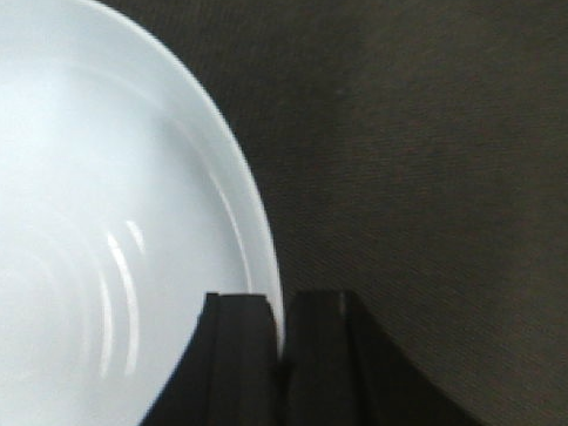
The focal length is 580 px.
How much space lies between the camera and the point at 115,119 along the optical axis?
15.8cm

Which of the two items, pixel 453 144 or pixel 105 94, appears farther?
pixel 453 144

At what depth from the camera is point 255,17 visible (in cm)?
22.4

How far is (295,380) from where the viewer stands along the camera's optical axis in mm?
91

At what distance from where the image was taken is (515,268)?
0.726ft

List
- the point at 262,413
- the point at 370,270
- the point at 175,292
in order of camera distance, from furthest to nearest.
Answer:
the point at 370,270 > the point at 175,292 > the point at 262,413

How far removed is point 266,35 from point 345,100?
0.040m

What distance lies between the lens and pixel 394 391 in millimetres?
83

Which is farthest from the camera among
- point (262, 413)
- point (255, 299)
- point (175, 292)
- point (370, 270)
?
point (370, 270)

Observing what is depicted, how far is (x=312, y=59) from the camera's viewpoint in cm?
22.5

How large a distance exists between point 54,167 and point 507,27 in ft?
0.599

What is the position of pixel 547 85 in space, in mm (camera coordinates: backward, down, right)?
(-233, -51, 105)

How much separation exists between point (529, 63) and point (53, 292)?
0.642 feet

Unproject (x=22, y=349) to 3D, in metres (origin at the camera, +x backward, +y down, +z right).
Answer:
(-0.161, 0.037, -0.071)

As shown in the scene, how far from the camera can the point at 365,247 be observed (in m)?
0.217

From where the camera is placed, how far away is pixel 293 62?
224 mm

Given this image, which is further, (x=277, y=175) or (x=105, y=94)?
(x=277, y=175)

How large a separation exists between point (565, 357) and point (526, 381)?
17 millimetres

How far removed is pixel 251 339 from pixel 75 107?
0.097m

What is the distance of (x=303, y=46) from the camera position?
22.5 cm

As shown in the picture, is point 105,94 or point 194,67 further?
point 194,67

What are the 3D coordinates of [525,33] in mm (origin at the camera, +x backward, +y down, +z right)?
(-235, -73, 98)

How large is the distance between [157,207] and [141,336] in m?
0.034
